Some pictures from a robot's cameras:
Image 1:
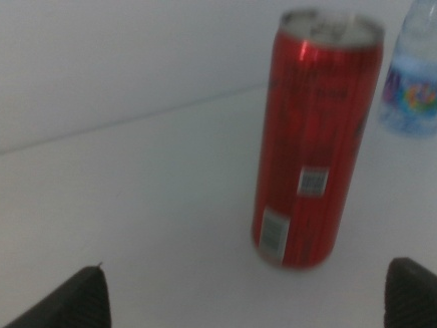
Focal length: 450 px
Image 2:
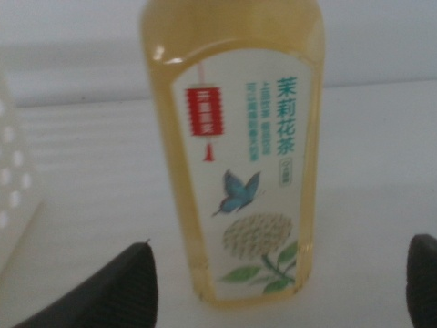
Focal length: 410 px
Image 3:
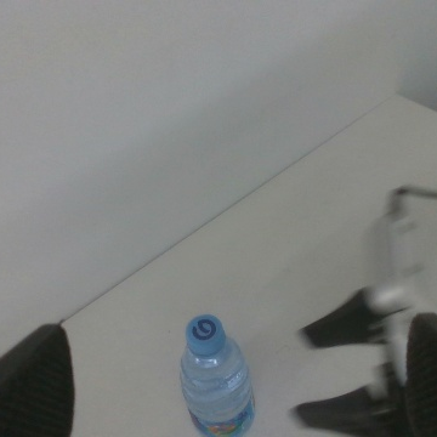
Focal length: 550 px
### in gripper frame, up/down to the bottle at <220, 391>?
24.6 centimetres down.

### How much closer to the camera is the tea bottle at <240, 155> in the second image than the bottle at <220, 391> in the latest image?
33.4 centimetres.

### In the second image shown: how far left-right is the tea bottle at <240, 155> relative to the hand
1.4 centimetres to the left.

